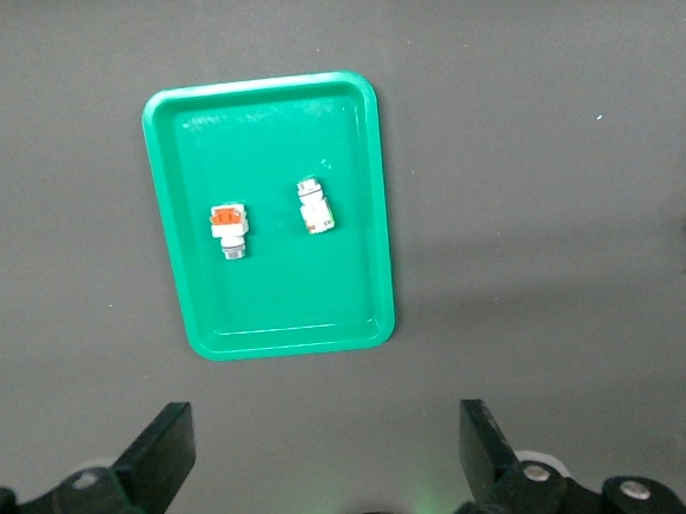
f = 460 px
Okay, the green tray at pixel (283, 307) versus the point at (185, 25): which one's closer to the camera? The point at (185, 25)
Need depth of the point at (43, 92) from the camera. Approximately 0.537m
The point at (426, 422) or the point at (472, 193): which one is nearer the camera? The point at (472, 193)
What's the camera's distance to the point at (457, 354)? Approximately 0.610m
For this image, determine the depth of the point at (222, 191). Approximately 0.560m
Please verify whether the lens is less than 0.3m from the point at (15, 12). No
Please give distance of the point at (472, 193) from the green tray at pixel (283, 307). Approximately 0.278m
